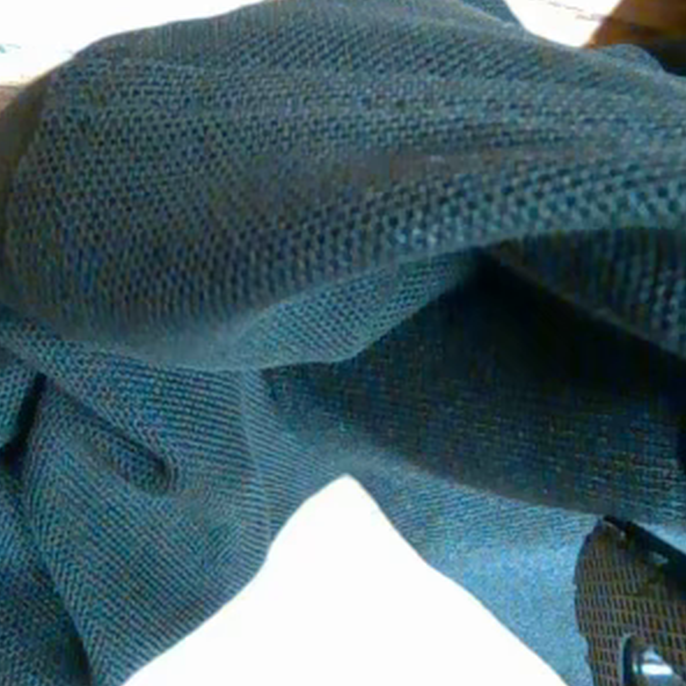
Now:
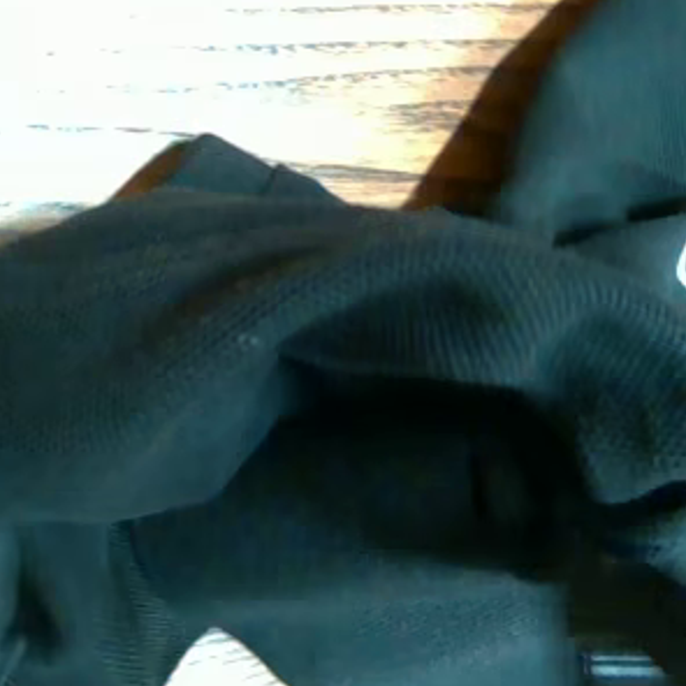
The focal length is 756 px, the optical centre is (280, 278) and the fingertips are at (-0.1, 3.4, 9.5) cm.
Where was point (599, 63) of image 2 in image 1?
out of view
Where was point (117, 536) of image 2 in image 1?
[246, 374]
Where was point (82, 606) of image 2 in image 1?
[199, 442]
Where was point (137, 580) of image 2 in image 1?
[265, 423]
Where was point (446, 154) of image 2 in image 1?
out of view
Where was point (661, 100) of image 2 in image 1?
out of view
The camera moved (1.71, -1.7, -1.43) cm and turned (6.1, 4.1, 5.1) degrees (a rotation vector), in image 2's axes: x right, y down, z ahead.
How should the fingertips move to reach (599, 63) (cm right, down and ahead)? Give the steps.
Same point in image 1: out of view, so can't triangulate
Depth by eye ≈ 16.7 cm
Right of the camera = (x - centre x) · depth / focal length = (599 - 280) · 16.7 / 756 = 7.0 cm
Down from the camera = (y - centre y) · depth / focal length = (63 - 278) · 16.7 / 756 = -4.7 cm
From the fingertips = (right, down, depth) - fingertips = (7.0, -4.7, 16.7) - (-0.1, 3.4, 9.5) = (7.1, -8.1, 7.2) cm
Between the fingers? no
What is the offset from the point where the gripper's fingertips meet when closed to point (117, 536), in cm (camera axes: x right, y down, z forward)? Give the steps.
Same point in image 1: (246, 374)
Lens distortion: small
Corrected for the turn = (246, 374) rotated by (-6.1, -4.1, -5.1) degrees = (203, 463)
Parallax in x = 203 - 117 = 86 px
Pixels from centre = 203 - 280 = -77 px
Depth = (focal length · move right - pixels from centre · move ahead) / parallax = (756 · 1.71 - (-77) · (-1.43)) / 86 = (1292.76 - 110.11) / 86 = 1182.65 / 86 = 13.8 cm
Right of the camera = (x - centre x) · depth / focal length = (117 - 280) · 13.8 / 756 = -3.0 cm
Down from the camera = (y - centre y) · depth / focal length = (536 - 278) · 13.8 / 756 = 4.7 cm
From the fingertips = (right, down, depth) - fingertips = (-3.0, 4.7, 13.8) - (-0.1, 3.4, 9.5) = (-2.9, 1.3, 4.3) cm
Between the fingers? no
